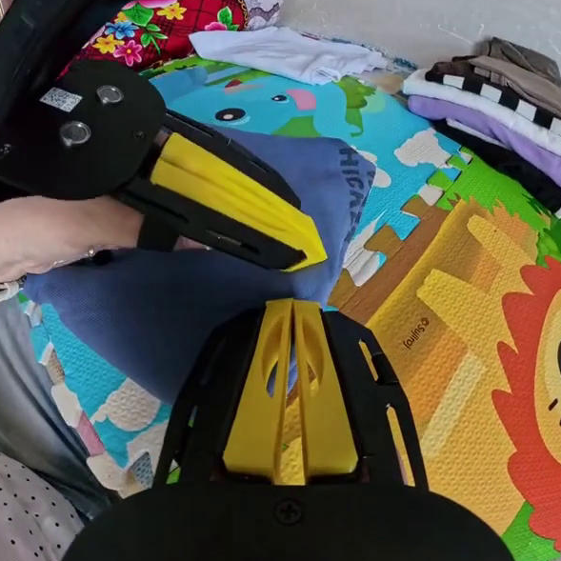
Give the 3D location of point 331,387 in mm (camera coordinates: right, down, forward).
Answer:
(15, 32, 75)

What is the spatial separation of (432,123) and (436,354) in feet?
1.344

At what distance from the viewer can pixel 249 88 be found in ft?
1.364

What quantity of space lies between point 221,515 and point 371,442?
0.133 feet

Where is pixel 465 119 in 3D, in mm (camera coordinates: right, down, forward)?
(291, -266, 328)

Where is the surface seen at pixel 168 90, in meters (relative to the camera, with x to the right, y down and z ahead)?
(-0.216, -0.368, 0.422)

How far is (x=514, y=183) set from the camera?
0.321m

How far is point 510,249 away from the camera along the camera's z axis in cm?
24.8

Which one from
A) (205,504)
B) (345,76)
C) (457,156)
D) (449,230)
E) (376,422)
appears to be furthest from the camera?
(345,76)

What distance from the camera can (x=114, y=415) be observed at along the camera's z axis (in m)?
0.166

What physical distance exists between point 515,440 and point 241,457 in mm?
243

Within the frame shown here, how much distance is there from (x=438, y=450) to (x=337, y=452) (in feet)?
0.521

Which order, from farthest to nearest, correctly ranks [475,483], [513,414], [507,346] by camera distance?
[507,346] → [513,414] → [475,483]

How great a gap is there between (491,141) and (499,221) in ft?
0.545

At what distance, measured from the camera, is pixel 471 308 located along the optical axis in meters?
0.209

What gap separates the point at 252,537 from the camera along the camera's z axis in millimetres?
36

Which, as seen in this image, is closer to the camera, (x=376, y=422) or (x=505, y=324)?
(x=376, y=422)

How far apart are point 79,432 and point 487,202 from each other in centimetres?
51.2

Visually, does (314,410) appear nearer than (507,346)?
Yes

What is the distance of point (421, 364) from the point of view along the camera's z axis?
184mm

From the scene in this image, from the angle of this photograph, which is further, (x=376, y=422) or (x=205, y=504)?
(x=376, y=422)

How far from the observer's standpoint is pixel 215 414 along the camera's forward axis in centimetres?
6.7

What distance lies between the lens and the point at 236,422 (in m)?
0.065
